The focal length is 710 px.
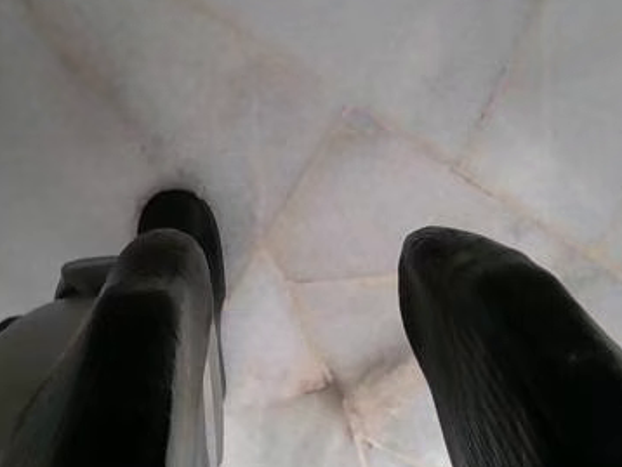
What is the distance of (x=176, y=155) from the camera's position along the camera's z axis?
1.988ft

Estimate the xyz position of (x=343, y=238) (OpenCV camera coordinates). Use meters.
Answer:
(0.028, 0.004, 0.633)

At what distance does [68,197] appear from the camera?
595mm

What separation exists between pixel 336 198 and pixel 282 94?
0.105 meters

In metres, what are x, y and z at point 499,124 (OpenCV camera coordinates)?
(0.169, -0.100, 0.644)

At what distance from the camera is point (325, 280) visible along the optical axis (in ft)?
2.078

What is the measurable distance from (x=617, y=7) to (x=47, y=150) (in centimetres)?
53.0

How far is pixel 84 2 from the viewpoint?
58.3 cm

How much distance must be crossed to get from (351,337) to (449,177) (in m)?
0.169

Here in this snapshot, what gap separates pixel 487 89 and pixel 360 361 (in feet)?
0.892

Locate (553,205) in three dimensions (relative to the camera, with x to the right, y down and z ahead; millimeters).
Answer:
(219, -26, 657)

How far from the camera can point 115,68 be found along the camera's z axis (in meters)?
0.592

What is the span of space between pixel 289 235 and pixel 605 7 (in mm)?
353

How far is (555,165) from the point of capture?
0.655 meters

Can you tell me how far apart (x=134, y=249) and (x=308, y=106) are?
537mm

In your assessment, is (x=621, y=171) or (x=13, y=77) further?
(x=621, y=171)

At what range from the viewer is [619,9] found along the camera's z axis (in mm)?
652

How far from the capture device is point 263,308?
628 millimetres

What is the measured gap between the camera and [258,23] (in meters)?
0.606
